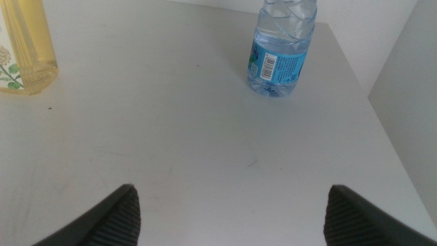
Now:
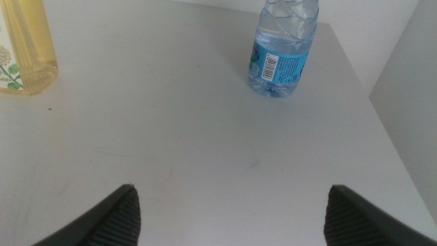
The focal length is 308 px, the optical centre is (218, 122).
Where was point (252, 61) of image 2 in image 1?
[251, 61]
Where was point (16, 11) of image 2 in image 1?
[16, 11]
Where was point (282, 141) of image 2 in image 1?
[281, 141]
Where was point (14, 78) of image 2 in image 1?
[14, 78]
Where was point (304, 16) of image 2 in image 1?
[302, 16]
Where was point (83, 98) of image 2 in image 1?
[83, 98]
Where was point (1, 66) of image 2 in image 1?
[1, 66]
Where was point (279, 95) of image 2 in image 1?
[278, 94]
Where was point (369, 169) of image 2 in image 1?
[367, 168]
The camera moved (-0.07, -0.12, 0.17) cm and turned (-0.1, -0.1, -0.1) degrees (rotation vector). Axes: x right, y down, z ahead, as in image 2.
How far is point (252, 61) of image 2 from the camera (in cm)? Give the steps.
In image 1: (251, 61)
Lens distortion: small
Corrected for the turn = (251, 61) rotated by (0.1, 0.1, 0.1) degrees = (252, 60)
Disparity in y = 60 − 61 = -1 px, too small to triangulate
Depth ≈ 37.8 cm
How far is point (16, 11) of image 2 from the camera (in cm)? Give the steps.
In image 1: (16, 11)
Lens distortion: small
Corrected for the turn = (16, 11) rotated by (0.1, 0.1, 0.1) degrees = (17, 10)
Disparity in x = 17 − 16 = 1 px, too small to triangulate
Depth ≈ 28.7 cm
